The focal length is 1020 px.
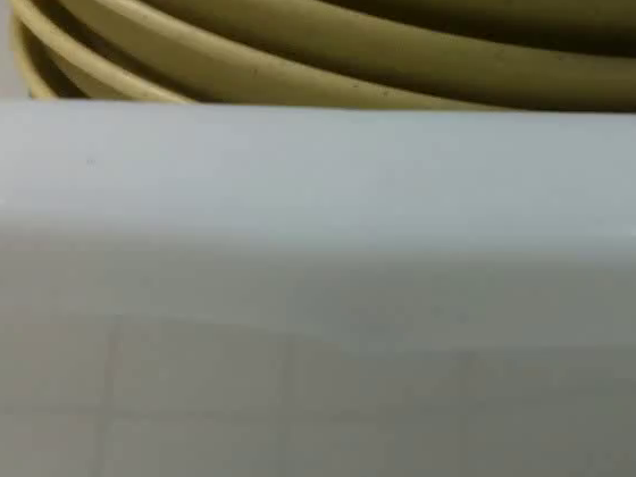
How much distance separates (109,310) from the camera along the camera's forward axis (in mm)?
138

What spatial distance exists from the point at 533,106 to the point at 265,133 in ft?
0.187

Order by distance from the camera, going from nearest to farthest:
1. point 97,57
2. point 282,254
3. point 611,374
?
1. point 282,254
2. point 611,374
3. point 97,57

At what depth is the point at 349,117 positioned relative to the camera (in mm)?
144

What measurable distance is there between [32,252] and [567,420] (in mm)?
94

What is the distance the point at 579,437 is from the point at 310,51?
8.4 cm

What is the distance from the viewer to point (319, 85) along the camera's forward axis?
0.594 ft

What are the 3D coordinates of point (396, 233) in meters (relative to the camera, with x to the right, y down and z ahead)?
(0.010, -0.001, 0.129)

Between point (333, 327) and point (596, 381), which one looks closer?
point (333, 327)

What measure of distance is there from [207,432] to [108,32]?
78 mm

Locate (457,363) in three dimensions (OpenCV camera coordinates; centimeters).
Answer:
(2.3, 2.1, 16.8)

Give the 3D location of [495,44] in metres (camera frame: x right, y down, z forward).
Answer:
(0.030, -0.033, 0.170)

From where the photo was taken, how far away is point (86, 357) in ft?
0.581

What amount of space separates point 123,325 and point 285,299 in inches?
1.81

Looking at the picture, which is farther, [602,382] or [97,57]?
[97,57]

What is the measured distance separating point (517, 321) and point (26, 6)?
136mm

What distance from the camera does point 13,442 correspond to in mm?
202

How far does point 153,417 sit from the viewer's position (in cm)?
19.0

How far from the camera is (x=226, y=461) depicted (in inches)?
7.84

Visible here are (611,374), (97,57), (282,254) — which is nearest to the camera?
(282,254)

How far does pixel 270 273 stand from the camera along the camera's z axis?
131 millimetres

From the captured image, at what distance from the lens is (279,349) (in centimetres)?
17.0
